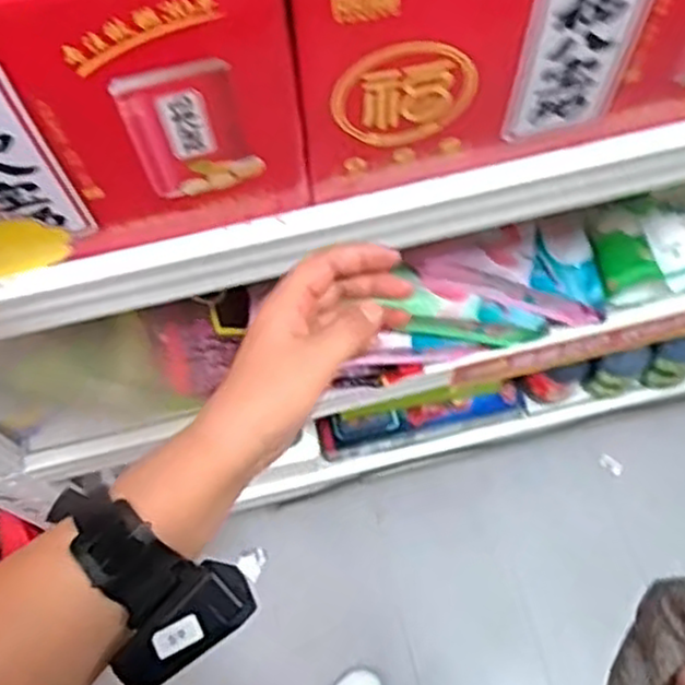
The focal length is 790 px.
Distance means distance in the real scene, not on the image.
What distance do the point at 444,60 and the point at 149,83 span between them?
7.06 inches

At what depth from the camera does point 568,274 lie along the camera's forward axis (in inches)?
34.80

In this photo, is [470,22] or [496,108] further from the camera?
[496,108]

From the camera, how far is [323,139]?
1.719 ft

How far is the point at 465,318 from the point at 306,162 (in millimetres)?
349

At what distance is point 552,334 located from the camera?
930mm

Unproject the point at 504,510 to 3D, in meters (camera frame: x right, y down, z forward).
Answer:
(0.266, 0.274, 1.336)

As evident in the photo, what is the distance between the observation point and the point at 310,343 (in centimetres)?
43.0

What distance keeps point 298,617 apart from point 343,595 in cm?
7.8

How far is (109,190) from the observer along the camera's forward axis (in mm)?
524

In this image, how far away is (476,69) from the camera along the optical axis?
1.610 feet

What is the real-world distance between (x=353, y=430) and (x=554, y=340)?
1.239 ft

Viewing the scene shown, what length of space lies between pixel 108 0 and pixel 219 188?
17.4 cm

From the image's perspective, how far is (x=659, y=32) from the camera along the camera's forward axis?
1.617ft

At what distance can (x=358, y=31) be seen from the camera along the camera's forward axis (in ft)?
1.444

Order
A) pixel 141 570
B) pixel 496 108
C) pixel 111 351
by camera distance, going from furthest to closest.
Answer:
pixel 111 351 > pixel 496 108 > pixel 141 570

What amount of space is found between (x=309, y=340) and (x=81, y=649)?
187mm

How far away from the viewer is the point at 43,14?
0.382 meters

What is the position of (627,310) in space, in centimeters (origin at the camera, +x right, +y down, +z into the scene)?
(33.1, -3.8, 92.4)

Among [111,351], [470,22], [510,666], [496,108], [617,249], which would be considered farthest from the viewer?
[510,666]

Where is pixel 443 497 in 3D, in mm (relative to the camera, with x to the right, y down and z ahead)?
(167, 255, 1346)

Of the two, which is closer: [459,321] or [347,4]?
[347,4]

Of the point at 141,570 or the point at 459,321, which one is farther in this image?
the point at 459,321
